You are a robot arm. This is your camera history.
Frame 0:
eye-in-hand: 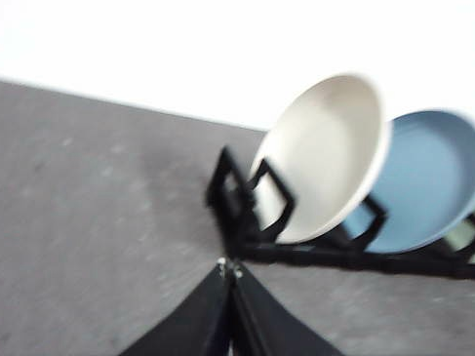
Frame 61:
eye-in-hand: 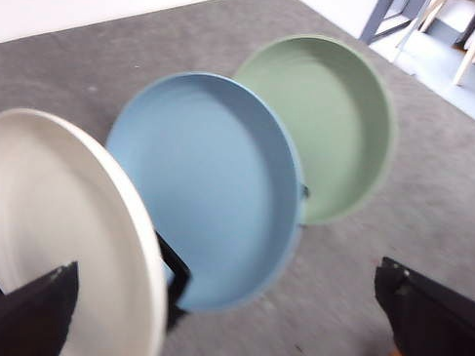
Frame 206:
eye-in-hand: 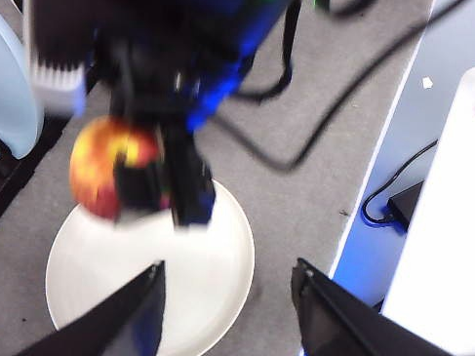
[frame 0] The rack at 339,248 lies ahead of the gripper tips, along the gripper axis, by 34.9 cm.
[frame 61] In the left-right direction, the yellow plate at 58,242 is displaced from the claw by 12.7 cm to the left.
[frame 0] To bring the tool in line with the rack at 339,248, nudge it right.
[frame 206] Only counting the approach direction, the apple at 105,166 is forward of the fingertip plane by 11.4 cm.
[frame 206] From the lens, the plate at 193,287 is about 41.4 cm away.
